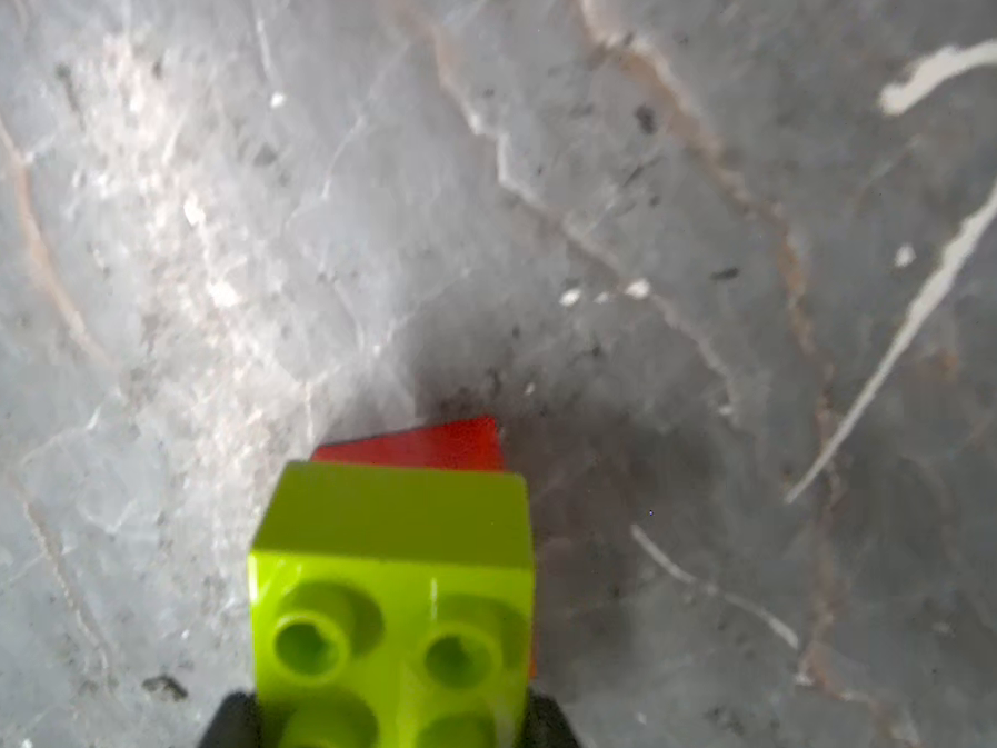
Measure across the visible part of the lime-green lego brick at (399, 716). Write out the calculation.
Real size: about 3.0 cm
Endpoints: (263, 716), (522, 716)
Apparent size = 522 - 263 = 259 px
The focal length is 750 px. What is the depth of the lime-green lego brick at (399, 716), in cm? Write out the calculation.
Depth = focal length * real size / apparent size = 750 * 3.0 / 259 = 8.7 cm
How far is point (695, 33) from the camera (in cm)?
9.6
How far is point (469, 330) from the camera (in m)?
0.113
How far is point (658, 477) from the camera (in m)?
0.114
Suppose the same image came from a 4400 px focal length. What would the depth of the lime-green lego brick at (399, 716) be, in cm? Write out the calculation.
Depth = focal length * real size / apparent size = 4400 * 3.0 / 259 = 51.0 cm
